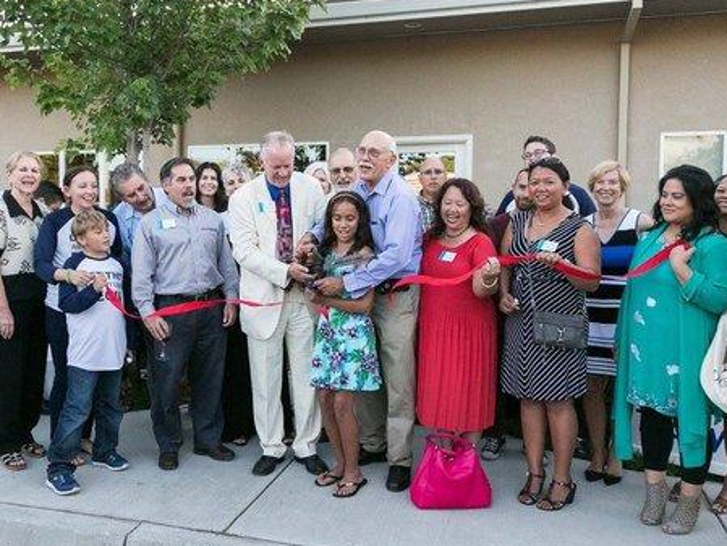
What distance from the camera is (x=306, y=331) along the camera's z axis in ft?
13.8

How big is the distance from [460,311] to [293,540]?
1.49 m

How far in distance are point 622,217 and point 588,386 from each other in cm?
104

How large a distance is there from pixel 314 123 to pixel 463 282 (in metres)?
5.32

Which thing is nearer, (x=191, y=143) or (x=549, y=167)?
(x=549, y=167)

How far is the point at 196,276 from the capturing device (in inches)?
166

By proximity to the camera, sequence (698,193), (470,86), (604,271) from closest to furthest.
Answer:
1. (698,193)
2. (604,271)
3. (470,86)

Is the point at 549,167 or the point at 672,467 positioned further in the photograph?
the point at 672,467

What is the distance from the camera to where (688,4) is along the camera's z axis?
22.5 feet

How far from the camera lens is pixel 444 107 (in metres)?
8.05

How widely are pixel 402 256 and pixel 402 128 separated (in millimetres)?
4709

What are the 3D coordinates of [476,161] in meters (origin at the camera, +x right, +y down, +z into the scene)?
(1.33, -1.31, 7.97)

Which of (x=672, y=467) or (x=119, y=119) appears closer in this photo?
(x=672, y=467)

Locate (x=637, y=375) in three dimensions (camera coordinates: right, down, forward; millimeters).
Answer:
(1393, 520, 3456)

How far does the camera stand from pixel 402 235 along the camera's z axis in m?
3.81

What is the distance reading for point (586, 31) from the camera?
746cm

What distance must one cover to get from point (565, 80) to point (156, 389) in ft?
18.5

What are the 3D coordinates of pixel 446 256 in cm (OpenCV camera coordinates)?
(47, -9, 382)

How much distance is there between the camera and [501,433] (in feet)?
15.5

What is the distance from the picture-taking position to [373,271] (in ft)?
12.2

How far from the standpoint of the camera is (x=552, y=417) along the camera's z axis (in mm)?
3640

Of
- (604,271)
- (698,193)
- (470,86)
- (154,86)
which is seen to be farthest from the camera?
(470,86)

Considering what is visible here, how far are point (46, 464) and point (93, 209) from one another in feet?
5.58
